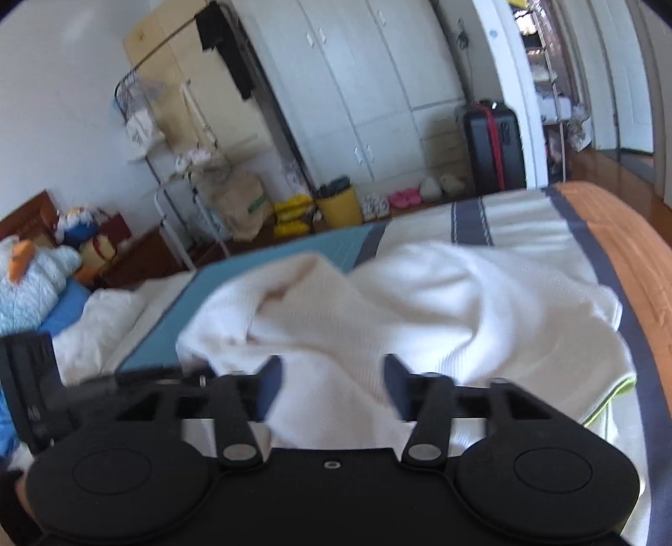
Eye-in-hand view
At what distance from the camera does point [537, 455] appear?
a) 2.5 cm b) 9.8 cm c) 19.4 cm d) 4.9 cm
d) 4.9 cm

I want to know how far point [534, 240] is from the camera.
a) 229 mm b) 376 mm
b) 376 mm

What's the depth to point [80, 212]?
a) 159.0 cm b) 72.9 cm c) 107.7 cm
c) 107.7 cm

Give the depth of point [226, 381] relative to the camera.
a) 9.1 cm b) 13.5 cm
a) 9.1 cm

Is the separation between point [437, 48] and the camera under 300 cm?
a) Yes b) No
a) Yes

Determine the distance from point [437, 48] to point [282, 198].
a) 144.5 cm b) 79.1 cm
a) 144.5 cm

